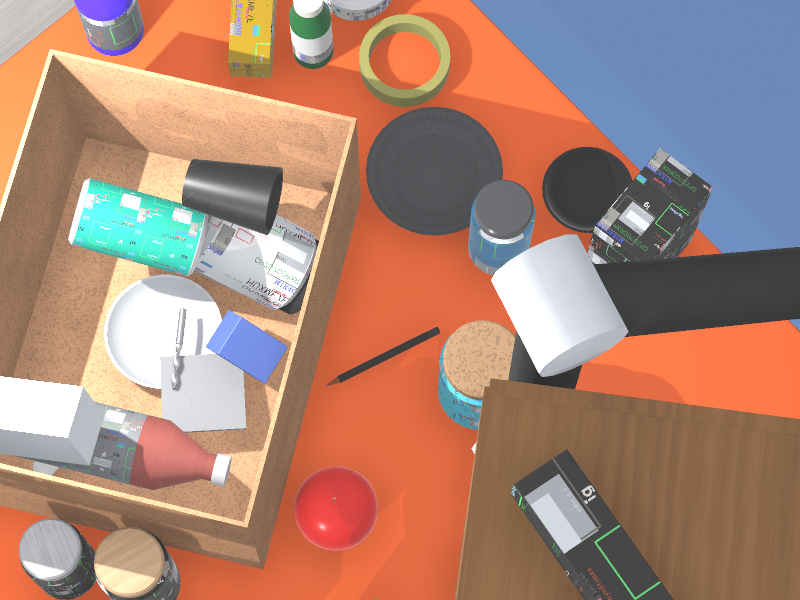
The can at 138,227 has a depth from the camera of 197cm.
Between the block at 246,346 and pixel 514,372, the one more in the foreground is pixel 514,372.
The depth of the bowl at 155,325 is 213cm.
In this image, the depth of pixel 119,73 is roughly 199cm.
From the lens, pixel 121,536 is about 194cm away.
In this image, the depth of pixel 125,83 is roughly 201cm.
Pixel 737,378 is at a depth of 212cm.
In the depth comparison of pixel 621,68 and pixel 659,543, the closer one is pixel 659,543.
